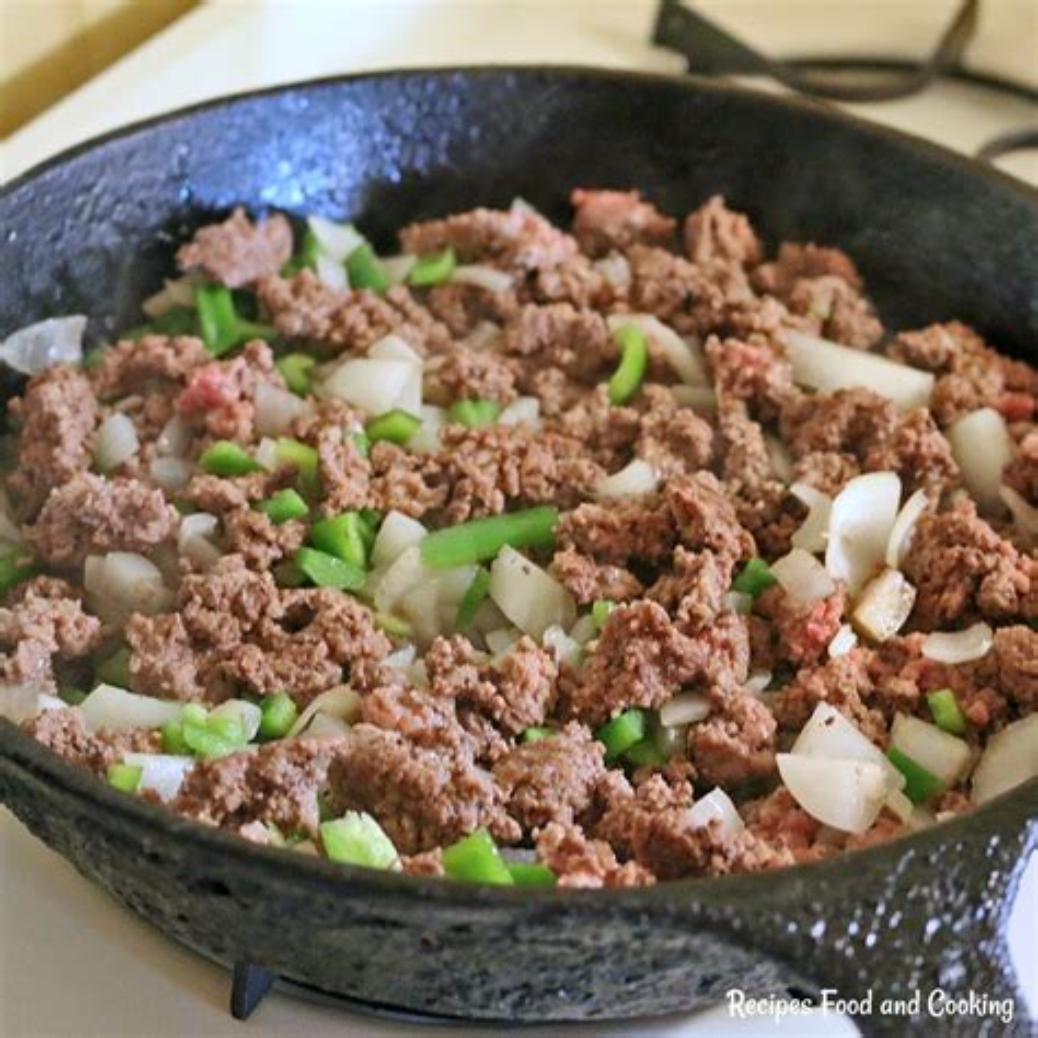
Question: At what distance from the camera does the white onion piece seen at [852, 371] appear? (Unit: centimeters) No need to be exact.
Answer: Approximately 63 centimeters.

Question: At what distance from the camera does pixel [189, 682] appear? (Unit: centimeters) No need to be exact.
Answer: Approximately 55 centimeters.

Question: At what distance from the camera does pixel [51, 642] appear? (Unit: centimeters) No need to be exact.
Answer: Approximately 55 centimeters.

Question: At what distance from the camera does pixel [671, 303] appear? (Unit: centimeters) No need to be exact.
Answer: Approximately 66 centimeters.

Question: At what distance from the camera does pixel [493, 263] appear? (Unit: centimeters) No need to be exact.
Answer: Approximately 67 centimeters.

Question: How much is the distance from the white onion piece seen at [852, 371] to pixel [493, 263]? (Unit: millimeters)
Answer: Around 105 millimeters, point to point.

